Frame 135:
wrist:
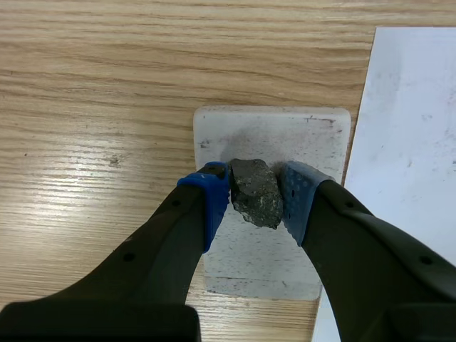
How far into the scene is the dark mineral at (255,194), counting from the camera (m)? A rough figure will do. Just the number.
0.12
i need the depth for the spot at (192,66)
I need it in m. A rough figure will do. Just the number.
0.11
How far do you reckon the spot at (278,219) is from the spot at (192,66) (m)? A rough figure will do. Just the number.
0.07
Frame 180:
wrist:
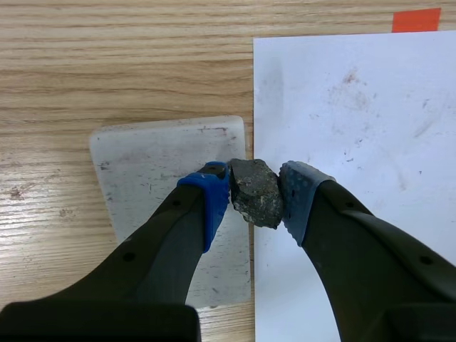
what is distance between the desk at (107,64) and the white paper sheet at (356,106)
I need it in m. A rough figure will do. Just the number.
0.11
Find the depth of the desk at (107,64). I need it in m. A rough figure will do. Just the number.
0.11
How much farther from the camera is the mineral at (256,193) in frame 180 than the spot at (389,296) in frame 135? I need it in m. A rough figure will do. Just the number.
0.05
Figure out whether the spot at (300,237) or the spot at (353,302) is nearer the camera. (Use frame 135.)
spot at (353,302)
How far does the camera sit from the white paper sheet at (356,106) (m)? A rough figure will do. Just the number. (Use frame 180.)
0.13
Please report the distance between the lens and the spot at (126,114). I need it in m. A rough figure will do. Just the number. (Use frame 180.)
0.12
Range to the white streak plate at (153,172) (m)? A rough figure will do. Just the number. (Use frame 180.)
0.11
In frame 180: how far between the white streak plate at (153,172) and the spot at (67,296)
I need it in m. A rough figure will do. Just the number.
0.06
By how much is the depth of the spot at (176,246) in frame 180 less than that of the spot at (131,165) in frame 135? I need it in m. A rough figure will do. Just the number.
0.05
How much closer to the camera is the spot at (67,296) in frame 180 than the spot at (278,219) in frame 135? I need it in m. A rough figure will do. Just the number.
0.06
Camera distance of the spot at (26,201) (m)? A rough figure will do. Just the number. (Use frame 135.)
0.15
